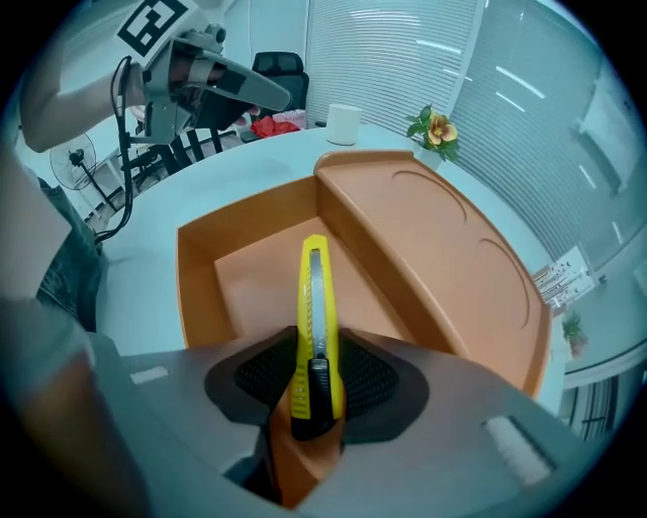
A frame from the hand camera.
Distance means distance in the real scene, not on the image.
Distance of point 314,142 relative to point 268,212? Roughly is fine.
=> 32 centimetres
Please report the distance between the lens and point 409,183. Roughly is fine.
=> 13 centimetres
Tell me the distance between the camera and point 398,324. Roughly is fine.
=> 11 centimetres
